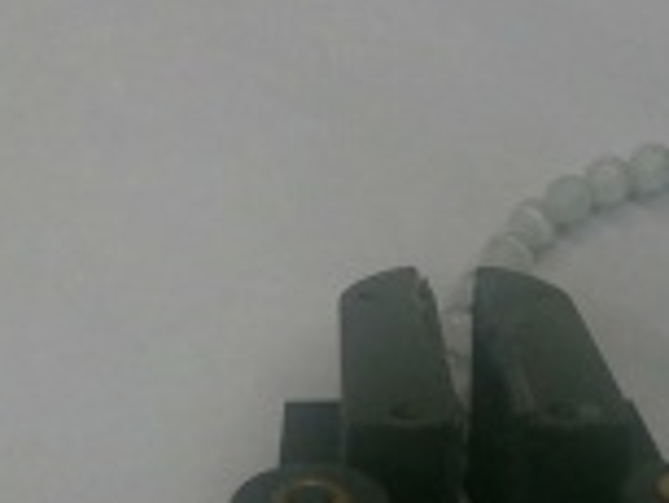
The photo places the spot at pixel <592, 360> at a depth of 8.4 centimetres.
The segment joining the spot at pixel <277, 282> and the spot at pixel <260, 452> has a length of 2.2 centimetres.
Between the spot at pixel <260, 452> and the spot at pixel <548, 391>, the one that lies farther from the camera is the spot at pixel <260, 452>.
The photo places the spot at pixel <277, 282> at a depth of 11.7 centimetres.
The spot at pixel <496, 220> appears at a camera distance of 11.8 centimetres.
